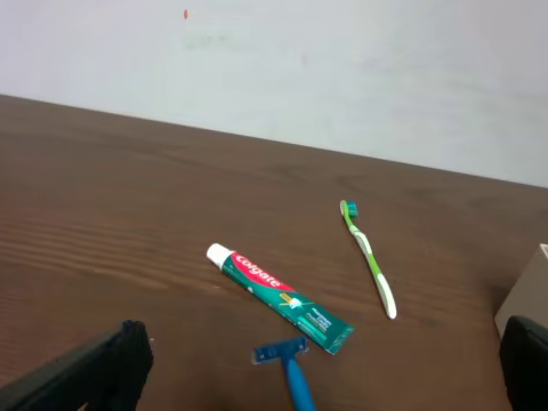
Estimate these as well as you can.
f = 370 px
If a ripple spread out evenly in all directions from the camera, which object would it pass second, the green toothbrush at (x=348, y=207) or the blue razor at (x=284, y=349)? the green toothbrush
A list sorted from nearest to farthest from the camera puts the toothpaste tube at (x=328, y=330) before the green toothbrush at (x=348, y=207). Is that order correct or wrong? correct
